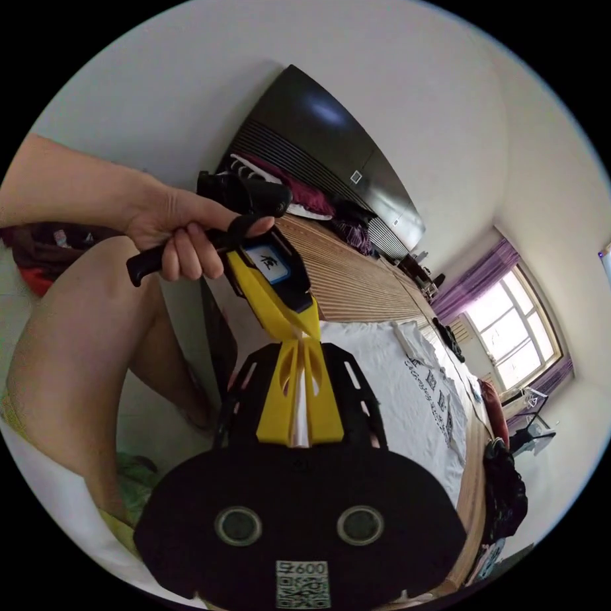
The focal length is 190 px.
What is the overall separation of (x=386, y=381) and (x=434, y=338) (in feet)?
3.28

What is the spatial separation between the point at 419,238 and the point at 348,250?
2.33 meters

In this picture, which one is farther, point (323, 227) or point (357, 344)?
point (323, 227)

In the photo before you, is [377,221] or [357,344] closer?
[357,344]

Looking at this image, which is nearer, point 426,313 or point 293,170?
point 293,170

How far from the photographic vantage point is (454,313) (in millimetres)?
4227

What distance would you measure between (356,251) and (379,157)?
1022 mm

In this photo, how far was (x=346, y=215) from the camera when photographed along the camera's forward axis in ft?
4.00

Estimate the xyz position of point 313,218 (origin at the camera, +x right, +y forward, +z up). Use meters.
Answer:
(0.047, 0.941, 0.463)

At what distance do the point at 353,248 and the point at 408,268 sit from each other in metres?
2.27

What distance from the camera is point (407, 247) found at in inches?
102.64

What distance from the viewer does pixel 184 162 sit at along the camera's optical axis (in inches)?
36.05

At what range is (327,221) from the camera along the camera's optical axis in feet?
3.81

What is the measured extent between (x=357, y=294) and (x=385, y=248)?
2006mm

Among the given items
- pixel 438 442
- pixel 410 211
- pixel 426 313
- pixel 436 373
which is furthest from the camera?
pixel 410 211

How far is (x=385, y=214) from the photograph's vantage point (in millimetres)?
1846

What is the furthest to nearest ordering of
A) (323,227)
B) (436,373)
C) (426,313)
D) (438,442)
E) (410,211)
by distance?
(410,211)
(426,313)
(323,227)
(436,373)
(438,442)

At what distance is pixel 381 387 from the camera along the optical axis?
0.42m

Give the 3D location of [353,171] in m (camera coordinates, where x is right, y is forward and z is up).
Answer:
(0.405, 1.308, 1.111)

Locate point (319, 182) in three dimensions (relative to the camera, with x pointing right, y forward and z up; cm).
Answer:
(11.1, 127.3, 94.4)

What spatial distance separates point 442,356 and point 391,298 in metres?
0.60

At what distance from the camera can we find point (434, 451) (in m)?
0.39

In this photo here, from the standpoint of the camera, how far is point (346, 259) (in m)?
0.89
